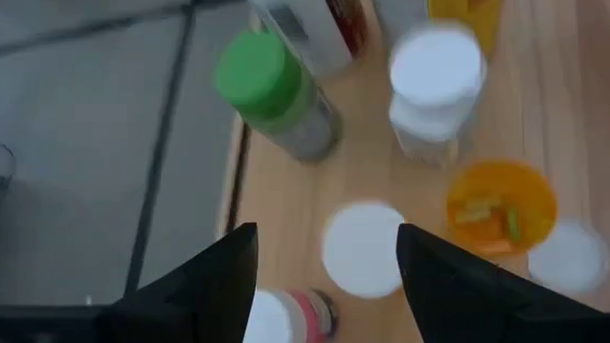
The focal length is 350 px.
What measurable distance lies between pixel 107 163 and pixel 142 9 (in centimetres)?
90.5

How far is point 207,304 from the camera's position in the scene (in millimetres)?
61

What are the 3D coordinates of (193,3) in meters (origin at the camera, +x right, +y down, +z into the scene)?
(-0.575, -0.861, 1.815)

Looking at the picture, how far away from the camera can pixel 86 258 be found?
1.599 m

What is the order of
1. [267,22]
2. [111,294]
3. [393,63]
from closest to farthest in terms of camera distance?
[393,63]
[267,22]
[111,294]

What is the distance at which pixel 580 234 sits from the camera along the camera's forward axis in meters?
0.224

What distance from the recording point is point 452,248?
0.086m

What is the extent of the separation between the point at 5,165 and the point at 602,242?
269.6 cm

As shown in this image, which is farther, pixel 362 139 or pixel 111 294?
pixel 111 294

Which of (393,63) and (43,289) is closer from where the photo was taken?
(393,63)

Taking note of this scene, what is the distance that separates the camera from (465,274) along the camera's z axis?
0.072m

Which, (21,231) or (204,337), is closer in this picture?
(204,337)

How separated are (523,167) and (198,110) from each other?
1.572 m

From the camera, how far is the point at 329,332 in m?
0.206

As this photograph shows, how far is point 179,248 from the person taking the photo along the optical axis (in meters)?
1.415

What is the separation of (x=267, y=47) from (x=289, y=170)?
108mm

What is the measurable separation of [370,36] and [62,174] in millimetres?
2061

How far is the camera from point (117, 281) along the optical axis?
1.484 metres

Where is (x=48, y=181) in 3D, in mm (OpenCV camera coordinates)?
(-1389, 56, 1867)

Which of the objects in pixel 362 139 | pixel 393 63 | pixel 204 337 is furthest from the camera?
pixel 362 139

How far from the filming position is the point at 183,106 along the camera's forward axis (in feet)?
5.358

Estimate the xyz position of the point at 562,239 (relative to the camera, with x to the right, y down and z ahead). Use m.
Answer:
(0.168, 0.044, 0.226)

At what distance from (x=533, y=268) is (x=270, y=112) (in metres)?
0.198
